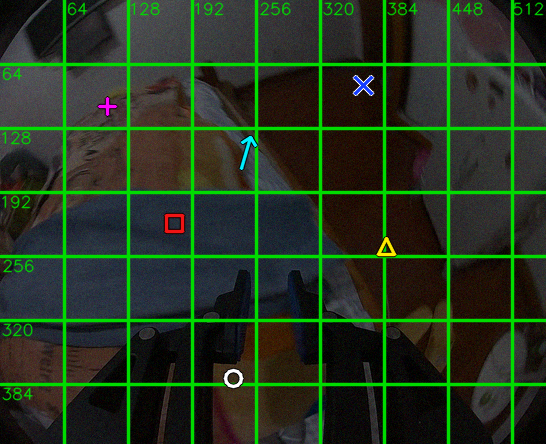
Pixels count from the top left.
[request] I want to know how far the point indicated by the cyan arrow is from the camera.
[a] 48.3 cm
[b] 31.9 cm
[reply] [a] 48.3 cm
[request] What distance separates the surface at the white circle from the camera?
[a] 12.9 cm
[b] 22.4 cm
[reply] [a] 12.9 cm
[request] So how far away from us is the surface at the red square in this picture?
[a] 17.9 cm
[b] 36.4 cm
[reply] [a] 17.9 cm
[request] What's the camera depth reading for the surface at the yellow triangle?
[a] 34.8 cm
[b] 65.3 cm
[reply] [b] 65.3 cm
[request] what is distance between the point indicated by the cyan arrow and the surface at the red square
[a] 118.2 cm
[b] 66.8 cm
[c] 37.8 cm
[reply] [c] 37.8 cm
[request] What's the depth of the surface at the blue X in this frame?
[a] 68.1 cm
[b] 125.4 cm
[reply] [b] 125.4 cm
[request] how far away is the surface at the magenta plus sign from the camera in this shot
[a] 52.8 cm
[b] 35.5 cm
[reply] [a] 52.8 cm
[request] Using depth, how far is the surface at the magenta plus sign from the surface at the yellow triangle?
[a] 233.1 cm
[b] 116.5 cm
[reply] [b] 116.5 cm
